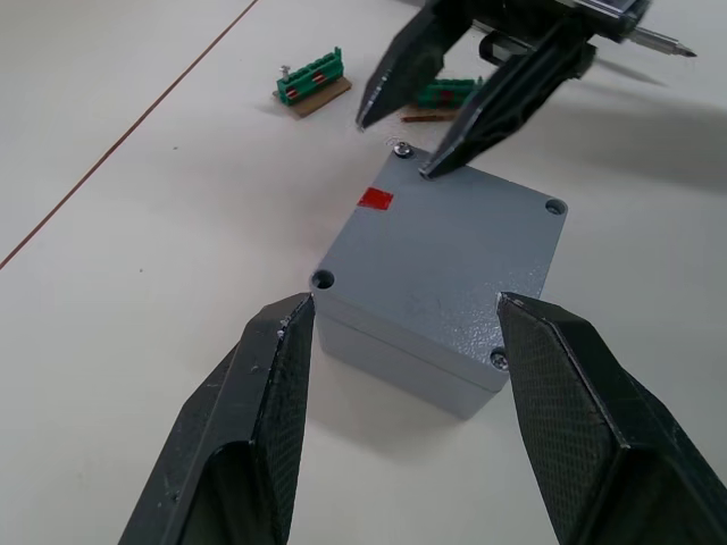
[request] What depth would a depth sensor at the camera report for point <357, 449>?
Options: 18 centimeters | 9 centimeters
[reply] 18 centimeters
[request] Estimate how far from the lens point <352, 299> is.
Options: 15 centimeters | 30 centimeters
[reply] 15 centimeters
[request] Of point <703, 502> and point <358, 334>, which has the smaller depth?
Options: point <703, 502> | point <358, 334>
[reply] point <703, 502>
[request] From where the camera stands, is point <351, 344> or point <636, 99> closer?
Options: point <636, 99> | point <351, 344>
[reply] point <351, 344>
